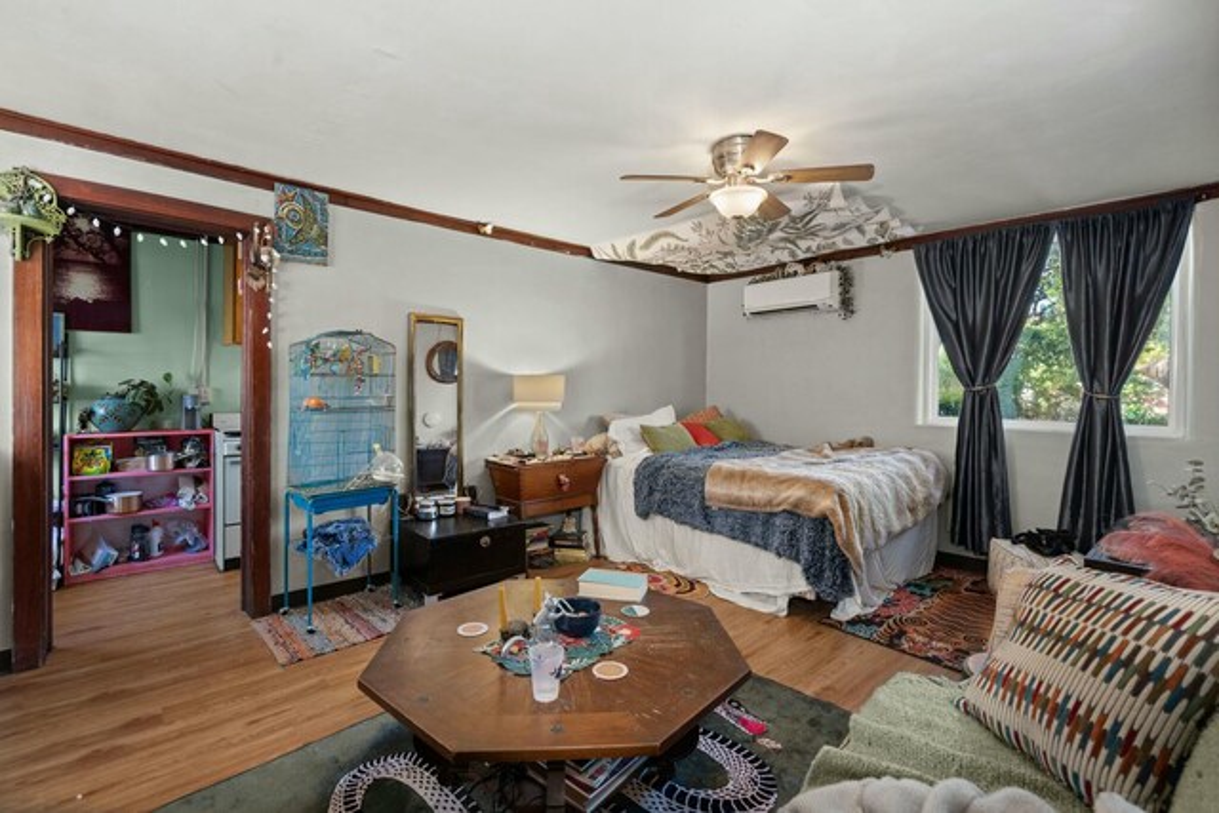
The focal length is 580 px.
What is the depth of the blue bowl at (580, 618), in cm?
176.2
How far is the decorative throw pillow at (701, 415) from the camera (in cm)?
529.3
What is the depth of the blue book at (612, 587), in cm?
214.5
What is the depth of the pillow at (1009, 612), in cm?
164.0
